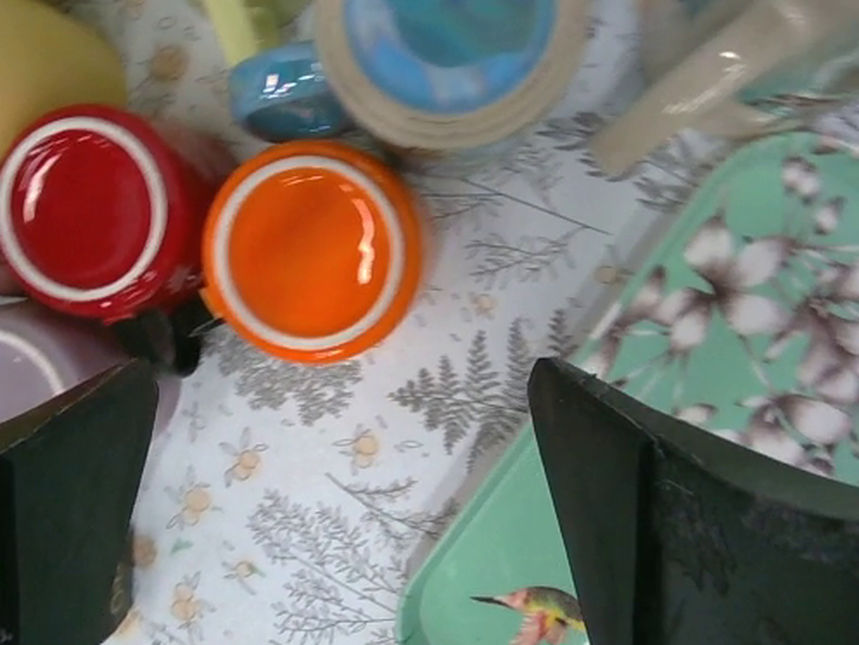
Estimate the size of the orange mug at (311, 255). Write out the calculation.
Actual span: about 8.0 cm
Opposite edges: (311, 140), (311, 364)
Apparent span = 364 - 140 = 224 px
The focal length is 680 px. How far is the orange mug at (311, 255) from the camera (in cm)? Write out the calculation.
Distance from the camera = focal length * actual span / apparent span = 680 * 8.0 / 224 = 24.3 cm
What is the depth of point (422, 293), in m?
0.323
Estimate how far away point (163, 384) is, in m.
0.322
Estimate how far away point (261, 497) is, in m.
0.344
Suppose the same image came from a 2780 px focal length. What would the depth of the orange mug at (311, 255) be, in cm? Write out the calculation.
Distance from the camera = focal length * actual span / apparent span = 2780 * 8.0 / 224 = 99.3 cm
